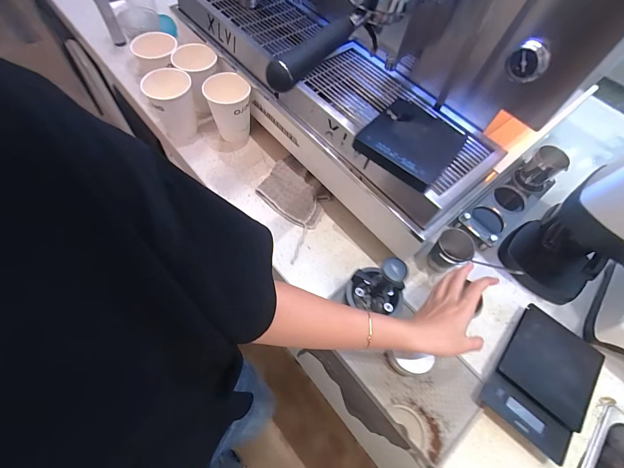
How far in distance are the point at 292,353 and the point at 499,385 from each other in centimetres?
77.4

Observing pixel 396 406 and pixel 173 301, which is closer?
pixel 173 301

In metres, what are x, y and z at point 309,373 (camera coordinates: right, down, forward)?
(-0.010, 0.498, 1.108)

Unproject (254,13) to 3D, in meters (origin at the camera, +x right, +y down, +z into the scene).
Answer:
(-0.113, -0.432, 0.606)

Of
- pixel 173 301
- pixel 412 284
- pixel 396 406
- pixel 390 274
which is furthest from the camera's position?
pixel 412 284

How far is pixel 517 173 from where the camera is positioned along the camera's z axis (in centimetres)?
62.9

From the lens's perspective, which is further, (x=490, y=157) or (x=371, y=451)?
(x=371, y=451)

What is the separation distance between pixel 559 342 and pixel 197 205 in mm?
535

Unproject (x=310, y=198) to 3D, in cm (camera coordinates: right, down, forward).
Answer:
(-0.2, -6.6, 58.1)

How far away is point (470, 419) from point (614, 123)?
761 mm

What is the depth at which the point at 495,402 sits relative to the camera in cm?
43.4

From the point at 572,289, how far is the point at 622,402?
0.563 ft

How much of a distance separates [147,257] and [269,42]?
513 millimetres

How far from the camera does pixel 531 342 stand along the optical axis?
0.464m

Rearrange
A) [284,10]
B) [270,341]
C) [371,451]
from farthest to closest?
[371,451], [284,10], [270,341]

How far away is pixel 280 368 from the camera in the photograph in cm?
112.3

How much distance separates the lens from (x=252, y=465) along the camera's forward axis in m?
1.012

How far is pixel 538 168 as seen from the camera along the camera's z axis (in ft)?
1.886

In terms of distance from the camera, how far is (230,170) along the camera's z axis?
630 millimetres

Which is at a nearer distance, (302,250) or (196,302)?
(196,302)

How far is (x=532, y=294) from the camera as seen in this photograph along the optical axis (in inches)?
21.02

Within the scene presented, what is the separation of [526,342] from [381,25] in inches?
19.55

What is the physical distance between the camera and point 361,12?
1.216 ft
